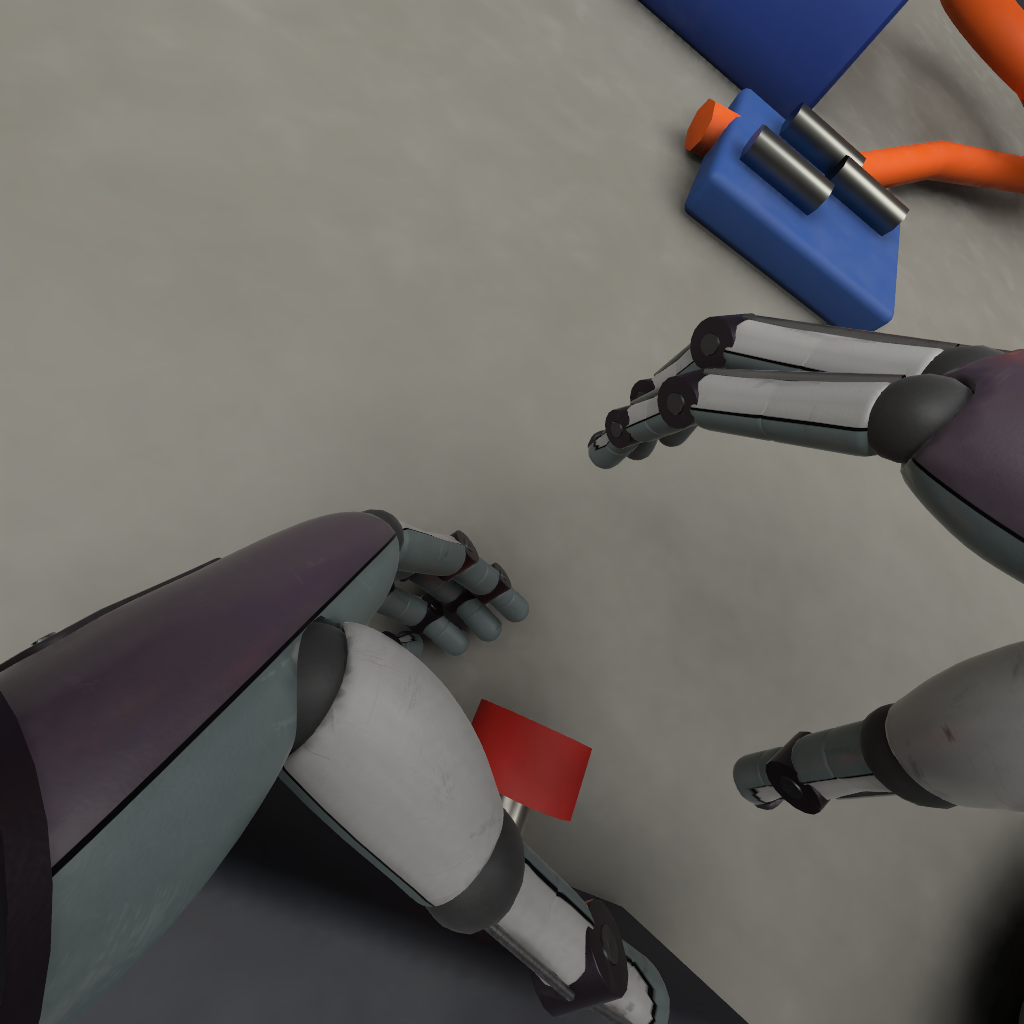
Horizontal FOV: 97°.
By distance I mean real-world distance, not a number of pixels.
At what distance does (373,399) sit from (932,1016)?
0.501 meters

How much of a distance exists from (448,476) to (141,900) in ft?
0.715

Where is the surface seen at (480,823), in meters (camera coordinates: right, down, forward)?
(-0.006, 0.059, 0.085)

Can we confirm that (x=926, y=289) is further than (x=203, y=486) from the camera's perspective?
Yes

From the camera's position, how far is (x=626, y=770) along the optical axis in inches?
9.72

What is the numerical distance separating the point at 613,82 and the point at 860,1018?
0.721 metres

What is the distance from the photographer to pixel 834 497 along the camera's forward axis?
372mm

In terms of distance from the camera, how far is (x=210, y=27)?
281 mm

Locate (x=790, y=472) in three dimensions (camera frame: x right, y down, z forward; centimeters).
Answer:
(22.5, -3.2, 36.1)

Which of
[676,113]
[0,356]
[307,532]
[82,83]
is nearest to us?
[307,532]

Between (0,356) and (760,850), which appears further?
(760,850)

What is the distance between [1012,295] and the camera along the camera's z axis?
62.4 centimetres

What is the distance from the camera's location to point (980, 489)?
0.246 ft

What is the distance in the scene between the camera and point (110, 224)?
228 mm

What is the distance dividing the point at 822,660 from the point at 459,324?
34.3 cm

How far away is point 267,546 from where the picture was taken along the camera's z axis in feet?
0.293

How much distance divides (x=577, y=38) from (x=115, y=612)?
0.590 m

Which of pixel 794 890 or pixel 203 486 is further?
pixel 794 890

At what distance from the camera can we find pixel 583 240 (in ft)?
1.143

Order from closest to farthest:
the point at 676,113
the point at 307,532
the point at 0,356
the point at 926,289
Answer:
1. the point at 307,532
2. the point at 0,356
3. the point at 676,113
4. the point at 926,289

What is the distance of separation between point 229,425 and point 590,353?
23.0 centimetres

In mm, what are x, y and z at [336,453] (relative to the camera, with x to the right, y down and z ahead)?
(-93, -31, 238)

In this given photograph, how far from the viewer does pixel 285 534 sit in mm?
97
